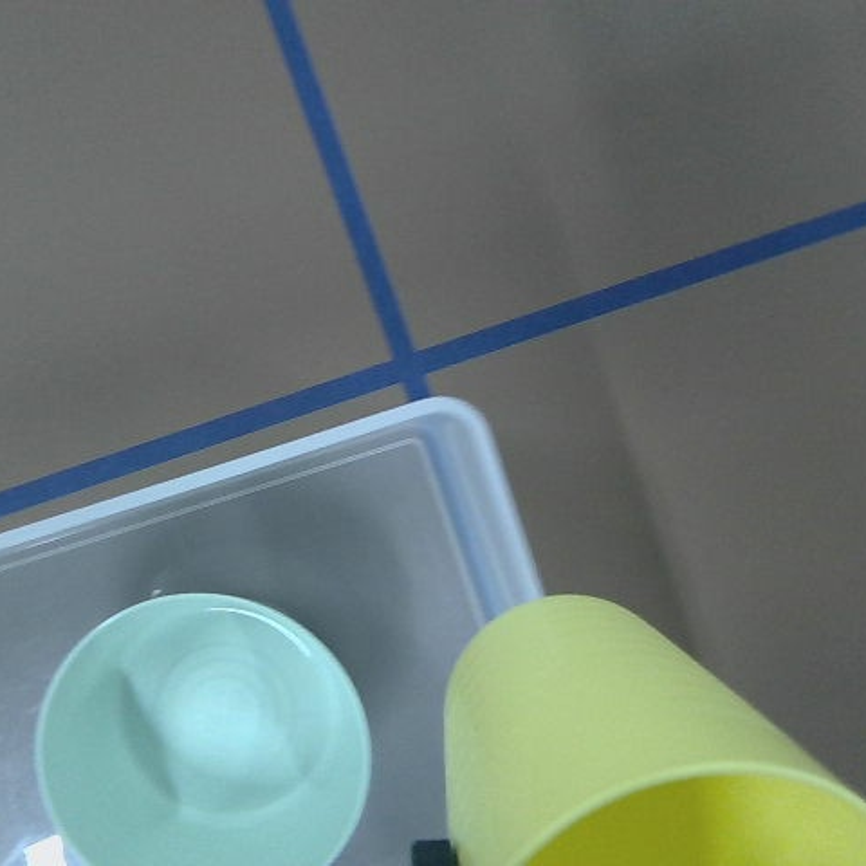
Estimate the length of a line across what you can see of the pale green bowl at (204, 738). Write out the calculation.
Physical size ≈ 12.2 cm
Opposite edges: (38, 729), (367, 729)
Apparent size = 367 − 38 = 329 px
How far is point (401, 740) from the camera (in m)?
0.359
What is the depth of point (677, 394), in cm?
35.4
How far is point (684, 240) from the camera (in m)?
0.351
